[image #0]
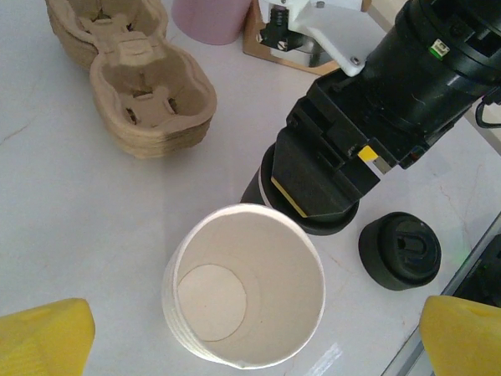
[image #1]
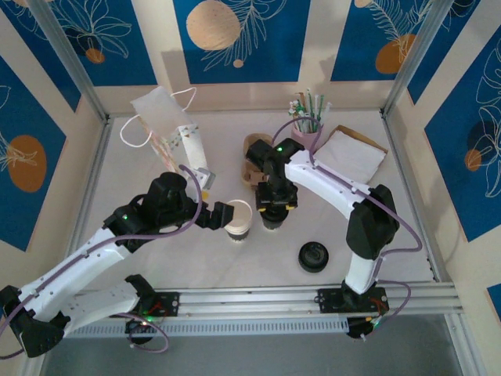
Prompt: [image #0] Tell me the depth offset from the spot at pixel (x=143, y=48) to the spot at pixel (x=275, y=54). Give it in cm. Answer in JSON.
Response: {"estimate_cm": -11}

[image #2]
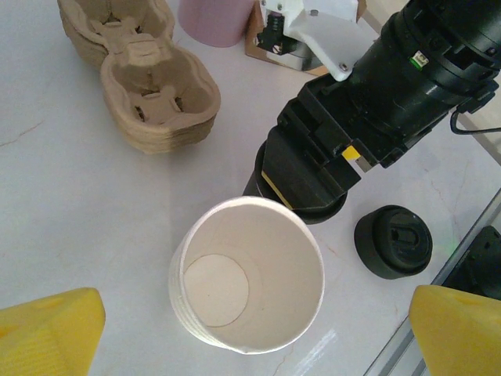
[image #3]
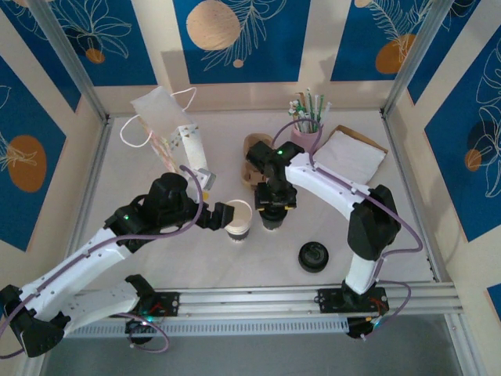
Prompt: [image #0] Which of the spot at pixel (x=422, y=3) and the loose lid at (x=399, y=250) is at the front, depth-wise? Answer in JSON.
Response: {"estimate": "spot at pixel (x=422, y=3)"}

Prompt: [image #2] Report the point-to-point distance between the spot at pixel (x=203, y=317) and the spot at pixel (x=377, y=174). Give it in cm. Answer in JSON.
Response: {"estimate_cm": 32}

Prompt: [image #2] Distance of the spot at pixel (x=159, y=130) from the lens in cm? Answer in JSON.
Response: {"estimate_cm": 29}

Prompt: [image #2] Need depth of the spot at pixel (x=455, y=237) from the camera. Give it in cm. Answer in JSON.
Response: {"estimate_cm": 46}

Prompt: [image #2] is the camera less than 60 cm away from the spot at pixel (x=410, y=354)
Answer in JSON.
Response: {"estimate": true}

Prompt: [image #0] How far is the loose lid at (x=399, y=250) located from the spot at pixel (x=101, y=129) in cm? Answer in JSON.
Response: {"estimate_cm": 35}

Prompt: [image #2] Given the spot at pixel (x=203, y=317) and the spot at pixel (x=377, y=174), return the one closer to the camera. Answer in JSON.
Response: {"estimate": "spot at pixel (x=203, y=317)"}

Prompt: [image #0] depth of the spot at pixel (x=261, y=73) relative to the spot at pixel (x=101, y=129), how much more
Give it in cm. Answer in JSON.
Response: {"estimate_cm": 12}

